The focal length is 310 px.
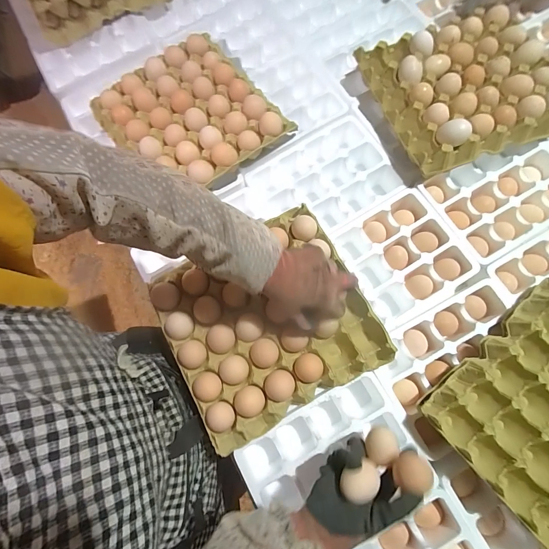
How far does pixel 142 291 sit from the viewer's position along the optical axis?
147.7 cm

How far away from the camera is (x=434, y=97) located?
0.56 meters

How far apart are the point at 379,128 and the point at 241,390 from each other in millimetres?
533

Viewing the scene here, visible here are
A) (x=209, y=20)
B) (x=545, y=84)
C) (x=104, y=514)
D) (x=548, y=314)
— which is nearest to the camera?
(x=104, y=514)

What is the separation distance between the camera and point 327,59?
65.4cm

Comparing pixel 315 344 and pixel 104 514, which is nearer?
pixel 104 514

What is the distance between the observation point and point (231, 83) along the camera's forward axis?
582mm

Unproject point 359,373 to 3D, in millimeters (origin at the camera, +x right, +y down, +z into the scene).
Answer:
(128, 150, 462)

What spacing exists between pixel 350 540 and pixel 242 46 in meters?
0.84

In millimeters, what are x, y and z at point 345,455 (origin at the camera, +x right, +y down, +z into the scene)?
(85, 217, 362)

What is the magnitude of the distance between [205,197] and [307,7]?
0.60 meters

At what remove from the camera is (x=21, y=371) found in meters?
0.20

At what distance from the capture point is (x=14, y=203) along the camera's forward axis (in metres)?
0.23

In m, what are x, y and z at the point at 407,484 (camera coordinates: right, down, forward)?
(0.142, 0.226, 0.322)

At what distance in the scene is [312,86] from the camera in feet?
2.07

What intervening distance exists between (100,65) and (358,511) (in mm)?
910

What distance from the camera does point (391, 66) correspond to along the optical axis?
58.7cm

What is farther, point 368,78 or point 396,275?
point 368,78

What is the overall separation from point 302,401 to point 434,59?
63.4 centimetres

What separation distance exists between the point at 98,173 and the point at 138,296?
1291 millimetres

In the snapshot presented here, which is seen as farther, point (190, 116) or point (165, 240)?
point (190, 116)

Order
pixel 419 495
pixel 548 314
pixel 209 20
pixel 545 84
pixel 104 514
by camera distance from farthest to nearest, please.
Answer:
pixel 209 20
pixel 545 84
pixel 548 314
pixel 419 495
pixel 104 514

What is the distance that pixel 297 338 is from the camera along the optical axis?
44.6cm
